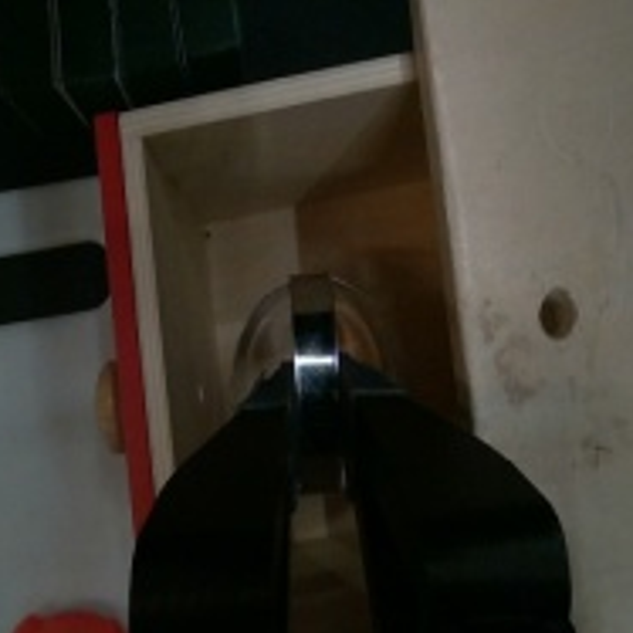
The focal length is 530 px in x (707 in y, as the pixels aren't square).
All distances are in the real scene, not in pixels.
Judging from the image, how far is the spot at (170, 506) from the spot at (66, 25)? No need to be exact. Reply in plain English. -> Going straight from the spot at (170, 506) to the spot at (66, 25) covers 151 millimetres.
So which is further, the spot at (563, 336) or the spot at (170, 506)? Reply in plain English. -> Between the spot at (563, 336) and the spot at (170, 506), the object deeper in the scene is the spot at (563, 336).
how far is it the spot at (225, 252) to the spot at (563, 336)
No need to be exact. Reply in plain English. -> Taking depth into account, the spot at (225, 252) and the spot at (563, 336) are 119 millimetres apart.
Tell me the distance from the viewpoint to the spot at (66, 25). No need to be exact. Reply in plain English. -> The estimated depth of the spot at (66, 25) from the camera is 176 millimetres.
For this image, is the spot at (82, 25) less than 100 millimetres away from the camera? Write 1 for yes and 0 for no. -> 0
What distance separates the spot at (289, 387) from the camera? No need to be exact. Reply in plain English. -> The distance between the lens and the spot at (289, 387) is 120 millimetres.
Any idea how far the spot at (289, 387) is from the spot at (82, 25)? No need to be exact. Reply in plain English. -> Between the spot at (289, 387) and the spot at (82, 25), the distance is 128 millimetres.
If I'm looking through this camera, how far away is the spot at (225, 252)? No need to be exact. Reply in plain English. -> In this image, the depth of the spot at (225, 252) is roughly 195 millimetres.
